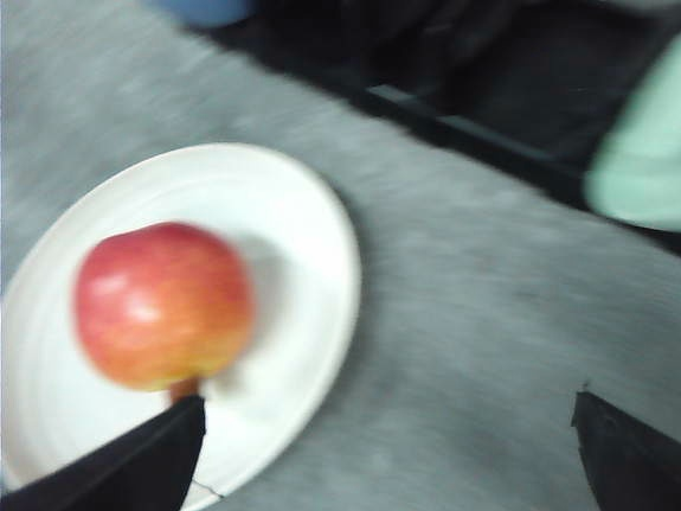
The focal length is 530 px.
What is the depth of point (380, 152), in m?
0.31
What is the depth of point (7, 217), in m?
0.36
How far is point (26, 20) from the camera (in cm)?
44.8
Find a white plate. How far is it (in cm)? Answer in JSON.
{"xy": [297, 237], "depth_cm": 29.0}
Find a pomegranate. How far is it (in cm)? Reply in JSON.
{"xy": [164, 302], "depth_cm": 21.9}
